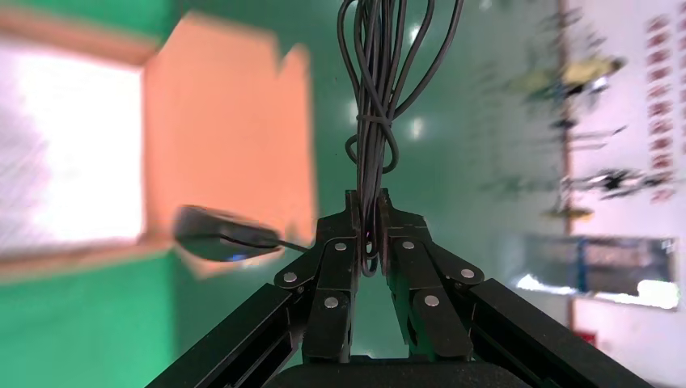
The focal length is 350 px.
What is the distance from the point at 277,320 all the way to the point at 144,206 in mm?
411

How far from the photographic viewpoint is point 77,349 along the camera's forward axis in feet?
1.237

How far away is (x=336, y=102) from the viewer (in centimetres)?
63.4

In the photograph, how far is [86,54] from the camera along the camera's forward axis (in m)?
0.390

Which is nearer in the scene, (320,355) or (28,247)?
(320,355)

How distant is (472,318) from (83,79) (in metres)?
0.467

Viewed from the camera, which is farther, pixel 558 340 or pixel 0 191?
pixel 0 191

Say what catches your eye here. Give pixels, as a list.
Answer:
- black mouse (212, 234)

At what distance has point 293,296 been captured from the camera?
0.097 metres

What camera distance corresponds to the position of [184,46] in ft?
1.373

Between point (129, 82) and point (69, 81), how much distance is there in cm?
5.9

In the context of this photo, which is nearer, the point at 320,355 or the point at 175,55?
the point at 320,355

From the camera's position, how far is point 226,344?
0.257 ft

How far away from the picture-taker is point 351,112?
2.193 ft

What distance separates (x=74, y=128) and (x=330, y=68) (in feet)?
1.312

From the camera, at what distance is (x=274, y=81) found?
1.692 ft

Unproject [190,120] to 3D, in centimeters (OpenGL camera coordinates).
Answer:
(-18.6, 9.4, -42.2)

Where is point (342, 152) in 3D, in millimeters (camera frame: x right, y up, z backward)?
(-5, 82, -639)
